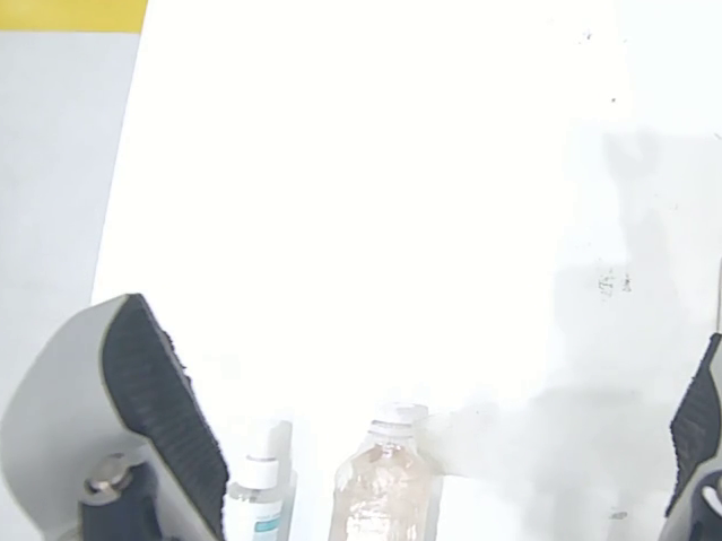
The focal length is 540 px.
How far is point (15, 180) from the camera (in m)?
1.127
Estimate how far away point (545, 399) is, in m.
0.396
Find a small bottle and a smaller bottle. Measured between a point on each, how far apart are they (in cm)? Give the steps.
Small bottle: pixel (382, 487), depth ~ 37.6 cm
Smaller bottle: pixel (252, 495), depth ~ 37.8 cm
Gap in the image plane ~ 9.3 cm
Depth gap = 37.8 - 37.6 = 0.2 cm
Straight-line distance = sqrt(gap in the image plane**2 + depth gap**2) = sqrt(9.3**2 + 0.2**2) = 9.3 cm
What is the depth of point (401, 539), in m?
0.369
